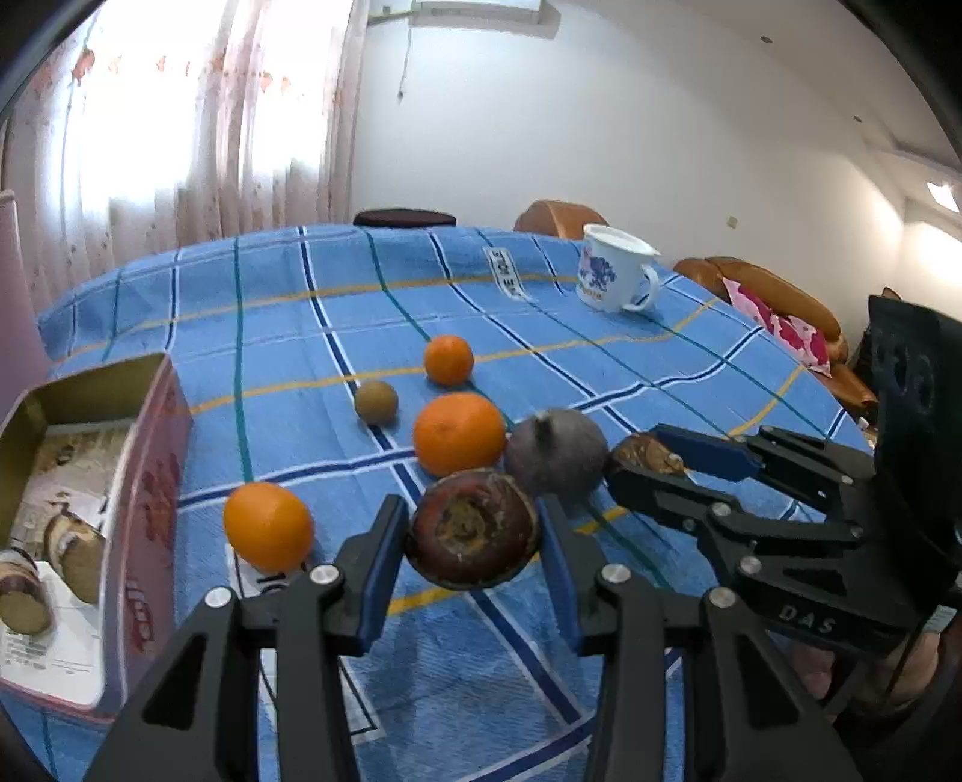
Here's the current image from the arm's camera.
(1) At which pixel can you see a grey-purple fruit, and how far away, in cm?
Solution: 556,451, 15.7 centimetres
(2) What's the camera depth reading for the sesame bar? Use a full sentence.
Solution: No sesame bar in view, so I can't say.
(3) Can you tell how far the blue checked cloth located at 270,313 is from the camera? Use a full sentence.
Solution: As far as I can tell, the blue checked cloth located at 270,313 is 30.6 centimetres from the camera.
